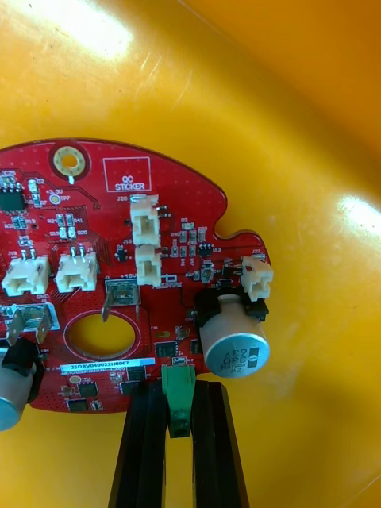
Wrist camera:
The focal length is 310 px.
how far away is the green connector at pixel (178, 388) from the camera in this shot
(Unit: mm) 94 millimeters
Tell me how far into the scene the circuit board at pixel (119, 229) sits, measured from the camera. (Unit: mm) 79 millimeters
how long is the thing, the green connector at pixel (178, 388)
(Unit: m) 0.024 meters
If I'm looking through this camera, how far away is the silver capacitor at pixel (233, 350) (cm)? 8.1 centimeters
